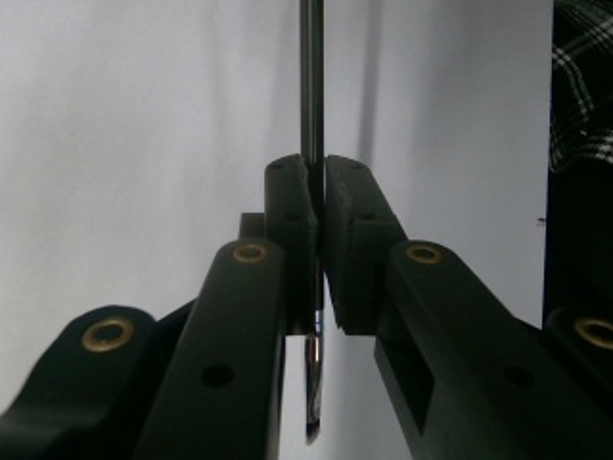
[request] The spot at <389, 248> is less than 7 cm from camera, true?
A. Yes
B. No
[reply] B. No
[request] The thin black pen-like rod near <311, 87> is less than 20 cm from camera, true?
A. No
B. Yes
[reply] B. Yes
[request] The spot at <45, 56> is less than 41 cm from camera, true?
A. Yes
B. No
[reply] A. Yes
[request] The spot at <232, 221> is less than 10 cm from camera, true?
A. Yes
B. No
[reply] B. No
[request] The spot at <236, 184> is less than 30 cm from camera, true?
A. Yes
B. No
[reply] A. Yes
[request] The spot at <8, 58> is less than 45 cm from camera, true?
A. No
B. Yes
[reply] B. Yes
